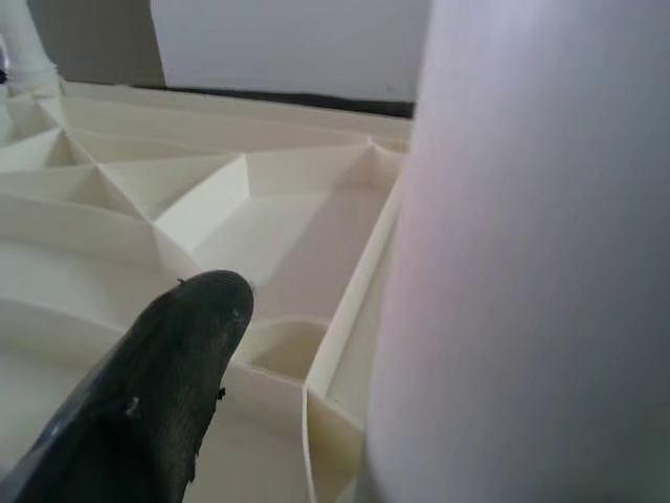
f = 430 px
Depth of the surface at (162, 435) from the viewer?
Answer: Its depth is about 6 cm.
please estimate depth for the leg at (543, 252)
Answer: It's about 6 cm away.
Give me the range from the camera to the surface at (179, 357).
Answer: Approximately 7 cm.
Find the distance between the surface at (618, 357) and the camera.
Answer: Estimated at 6 cm.
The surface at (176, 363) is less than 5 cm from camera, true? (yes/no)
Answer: no
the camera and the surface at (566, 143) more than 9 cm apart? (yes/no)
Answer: no
